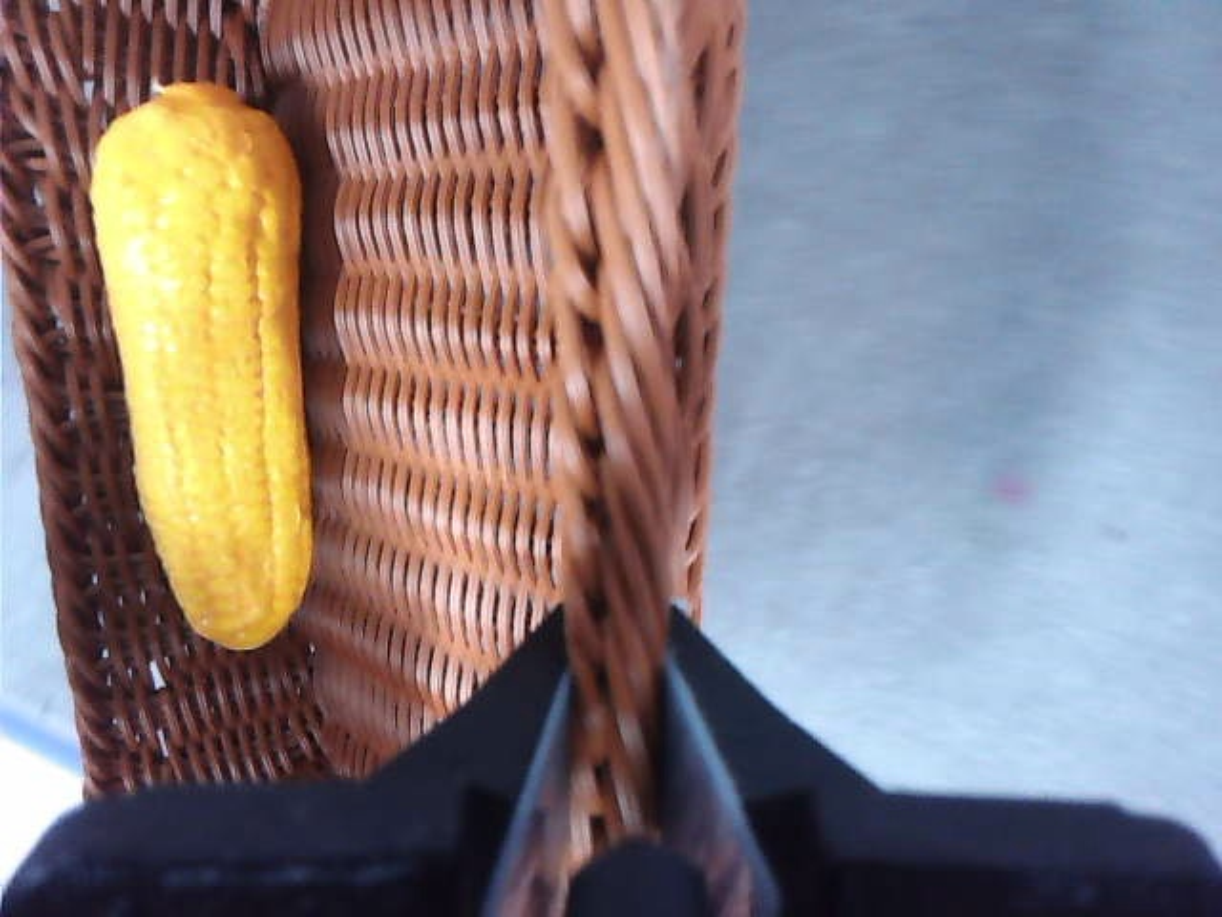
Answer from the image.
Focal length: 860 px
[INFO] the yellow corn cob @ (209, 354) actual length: 6 inches
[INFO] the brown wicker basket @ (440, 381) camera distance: 8 inches
